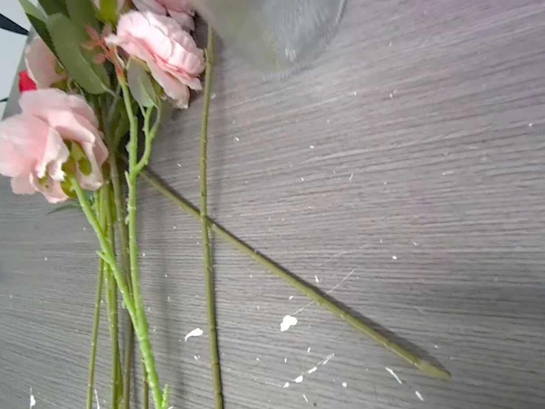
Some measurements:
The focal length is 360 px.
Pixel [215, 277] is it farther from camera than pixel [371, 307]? Yes.
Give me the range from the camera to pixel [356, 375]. 0.157m.
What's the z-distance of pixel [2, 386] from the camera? 0.389m.
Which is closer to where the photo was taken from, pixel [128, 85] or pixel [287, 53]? Pixel [287, 53].
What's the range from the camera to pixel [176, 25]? 0.301m.
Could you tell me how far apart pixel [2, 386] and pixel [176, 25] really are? 0.356m.
